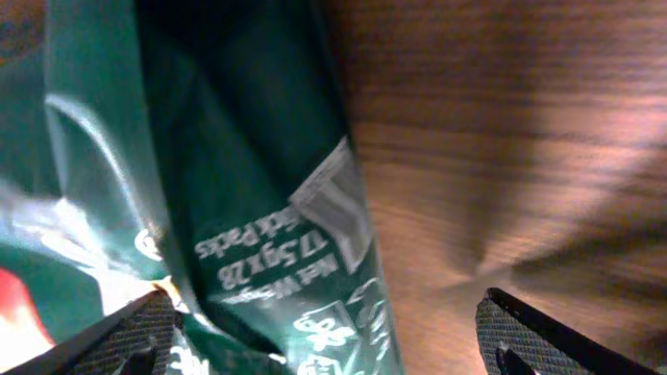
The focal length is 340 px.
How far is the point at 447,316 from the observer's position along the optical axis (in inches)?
4.66

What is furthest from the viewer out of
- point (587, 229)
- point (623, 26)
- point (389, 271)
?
point (389, 271)

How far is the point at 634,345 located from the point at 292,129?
10.5 centimetres

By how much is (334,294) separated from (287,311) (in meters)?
0.01

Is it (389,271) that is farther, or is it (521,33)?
(389,271)

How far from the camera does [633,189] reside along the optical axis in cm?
7.0

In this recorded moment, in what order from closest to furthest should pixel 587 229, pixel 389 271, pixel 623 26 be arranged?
1. pixel 623 26
2. pixel 587 229
3. pixel 389 271

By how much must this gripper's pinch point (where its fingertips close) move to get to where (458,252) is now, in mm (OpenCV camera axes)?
(38, -14, 6)

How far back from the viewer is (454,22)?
0.07 metres

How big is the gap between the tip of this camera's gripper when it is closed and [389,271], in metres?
0.03

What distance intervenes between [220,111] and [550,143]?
7.0 centimetres

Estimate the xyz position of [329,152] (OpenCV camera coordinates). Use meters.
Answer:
(-0.001, -0.008, 0.077)

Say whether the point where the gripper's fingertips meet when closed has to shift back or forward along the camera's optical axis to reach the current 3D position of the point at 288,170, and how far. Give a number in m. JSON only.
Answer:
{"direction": "back", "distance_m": 0.022}

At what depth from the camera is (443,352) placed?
0.13 metres

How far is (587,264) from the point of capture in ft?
0.27

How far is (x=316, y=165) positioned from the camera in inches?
2.97

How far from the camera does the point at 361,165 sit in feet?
0.33

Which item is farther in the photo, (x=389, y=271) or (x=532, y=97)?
(x=389, y=271)

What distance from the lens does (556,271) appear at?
0.291 ft

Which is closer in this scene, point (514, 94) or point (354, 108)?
point (514, 94)

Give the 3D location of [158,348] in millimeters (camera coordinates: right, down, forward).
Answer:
(-44, 40, 84)

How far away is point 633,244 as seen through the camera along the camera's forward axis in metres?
0.08

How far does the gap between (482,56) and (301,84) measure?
0.04 m

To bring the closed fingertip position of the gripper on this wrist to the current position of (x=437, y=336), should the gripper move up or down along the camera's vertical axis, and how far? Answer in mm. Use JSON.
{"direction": "down", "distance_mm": 22}

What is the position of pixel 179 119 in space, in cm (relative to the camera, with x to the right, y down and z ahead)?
(-3.0, -1.4, 6.7)

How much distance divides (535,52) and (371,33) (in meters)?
0.04

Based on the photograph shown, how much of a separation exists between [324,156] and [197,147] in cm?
2.7
